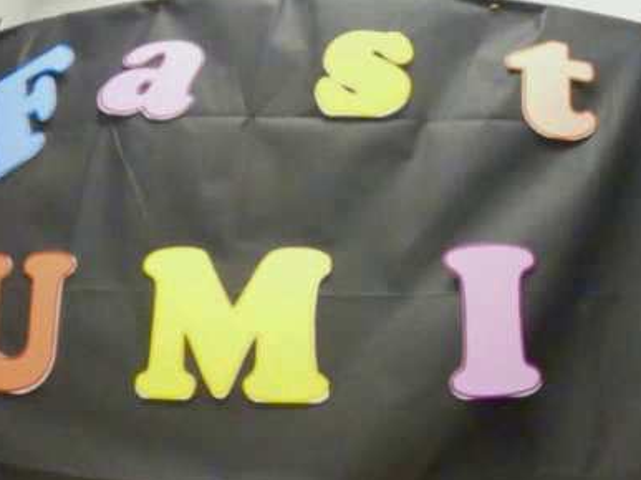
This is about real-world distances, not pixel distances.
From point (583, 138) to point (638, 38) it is 43.3 centimeters.
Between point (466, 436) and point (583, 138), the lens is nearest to point (466, 436).
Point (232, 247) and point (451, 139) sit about 48.3 centimeters from each other.
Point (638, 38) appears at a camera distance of 110.0 centimeters.
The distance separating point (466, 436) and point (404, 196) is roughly 51.3 centimeters.
